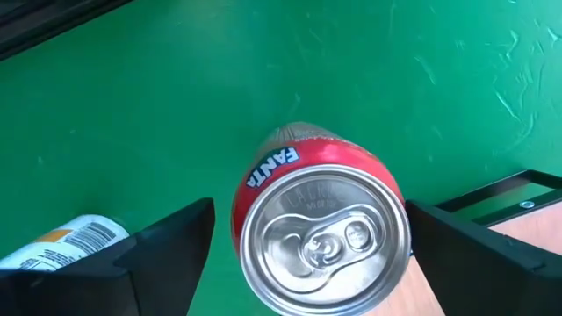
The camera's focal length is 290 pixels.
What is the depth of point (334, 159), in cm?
8.8
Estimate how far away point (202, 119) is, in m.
0.200
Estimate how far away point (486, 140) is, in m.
0.201
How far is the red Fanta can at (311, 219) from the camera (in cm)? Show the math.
True span ≈ 5.7 cm
Endpoints: (232, 219), (407, 219)
Apparent span = 407 - 232 = 175 px
Depth = focal length × true span / apparent span = 290 × 5.7 / 175 = 9.4 cm
